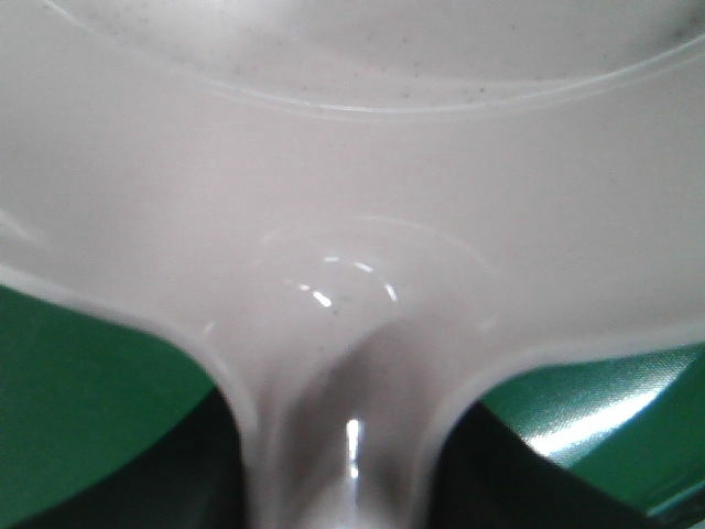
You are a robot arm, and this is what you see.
point 408,488 observed depth - 8.6 centimetres
estimated depth of point 387,233 - 11.4 centimetres
camera-to-point 633,416 distance - 18.1 centimetres
point 654,273 z distance from camera - 10.6 centimetres
